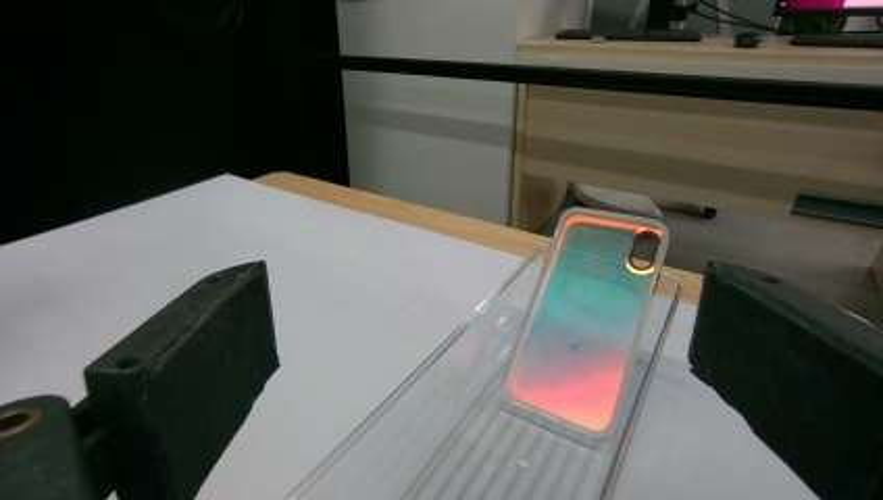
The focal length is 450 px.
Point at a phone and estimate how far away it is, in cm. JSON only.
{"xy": [575, 353], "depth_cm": 29.0}
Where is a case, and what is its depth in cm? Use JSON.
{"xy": [442, 444], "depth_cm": 26.8}
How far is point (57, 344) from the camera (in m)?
0.355
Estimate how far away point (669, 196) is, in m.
1.340
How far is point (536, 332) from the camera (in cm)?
30.4
